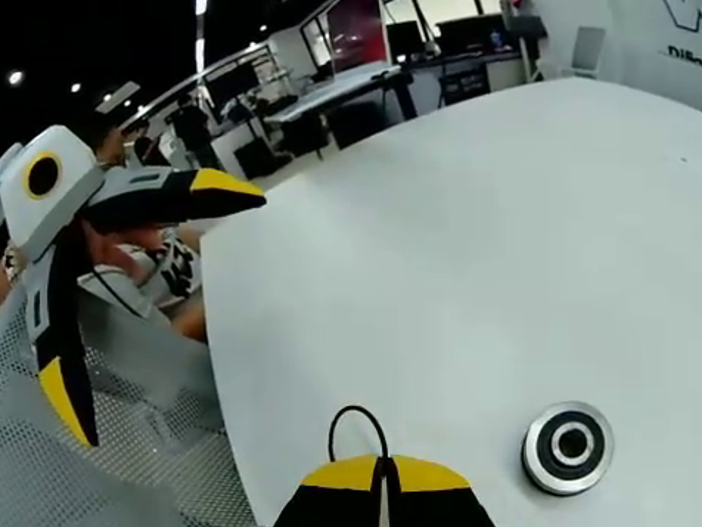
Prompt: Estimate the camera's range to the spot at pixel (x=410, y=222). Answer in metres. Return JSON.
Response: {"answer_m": 0.284}

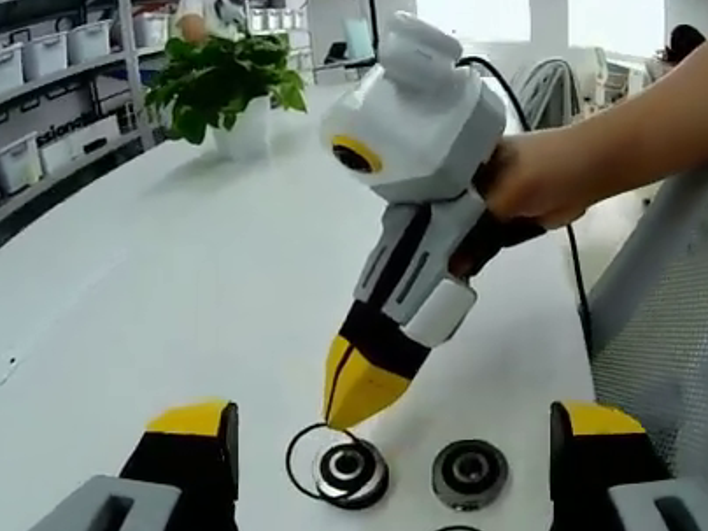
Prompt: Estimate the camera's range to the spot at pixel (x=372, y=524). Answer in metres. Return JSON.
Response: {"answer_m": 0.172}

